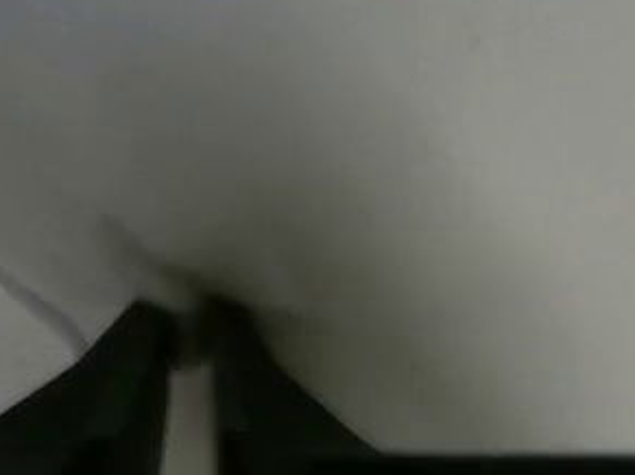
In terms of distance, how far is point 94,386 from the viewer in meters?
0.095

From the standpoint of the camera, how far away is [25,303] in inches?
10.07

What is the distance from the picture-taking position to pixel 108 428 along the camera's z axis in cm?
8.3

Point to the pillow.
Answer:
(441,44)

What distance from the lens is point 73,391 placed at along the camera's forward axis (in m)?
0.094
